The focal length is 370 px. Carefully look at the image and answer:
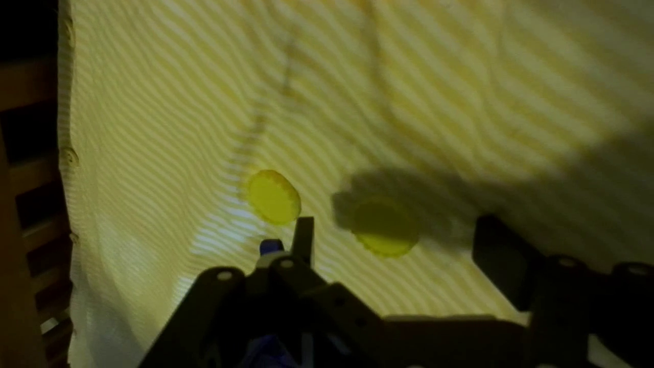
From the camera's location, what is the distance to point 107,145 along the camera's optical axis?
0.850ft

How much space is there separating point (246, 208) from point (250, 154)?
0.039 m

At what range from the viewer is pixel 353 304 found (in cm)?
9.3

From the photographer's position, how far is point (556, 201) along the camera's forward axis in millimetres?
127

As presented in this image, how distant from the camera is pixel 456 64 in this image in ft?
0.410

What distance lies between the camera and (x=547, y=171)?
0.404ft

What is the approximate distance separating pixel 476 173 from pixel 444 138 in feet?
0.056

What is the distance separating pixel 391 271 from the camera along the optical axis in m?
0.183

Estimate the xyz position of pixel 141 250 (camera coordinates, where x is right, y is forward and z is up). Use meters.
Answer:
(-0.155, 0.310, -0.053)

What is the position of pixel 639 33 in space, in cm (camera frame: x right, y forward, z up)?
(7.8, 9.4, 3.8)

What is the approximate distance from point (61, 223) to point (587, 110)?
0.479 metres

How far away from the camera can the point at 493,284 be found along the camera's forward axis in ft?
0.509

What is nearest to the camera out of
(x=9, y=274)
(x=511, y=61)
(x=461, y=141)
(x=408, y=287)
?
(x=511, y=61)

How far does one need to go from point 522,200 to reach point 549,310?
0.171 ft

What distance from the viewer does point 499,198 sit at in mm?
138

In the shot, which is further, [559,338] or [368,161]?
[368,161]

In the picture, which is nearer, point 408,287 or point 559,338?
point 559,338

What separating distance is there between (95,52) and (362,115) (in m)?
0.178

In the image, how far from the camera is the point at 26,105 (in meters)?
0.287

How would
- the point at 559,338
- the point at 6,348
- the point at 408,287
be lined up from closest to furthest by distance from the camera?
the point at 559,338, the point at 408,287, the point at 6,348

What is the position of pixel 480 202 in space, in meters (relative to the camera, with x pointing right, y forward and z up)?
(0.058, 0.143, -0.006)

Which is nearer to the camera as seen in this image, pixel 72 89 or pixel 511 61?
pixel 511 61

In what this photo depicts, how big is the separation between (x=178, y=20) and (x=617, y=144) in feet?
0.597
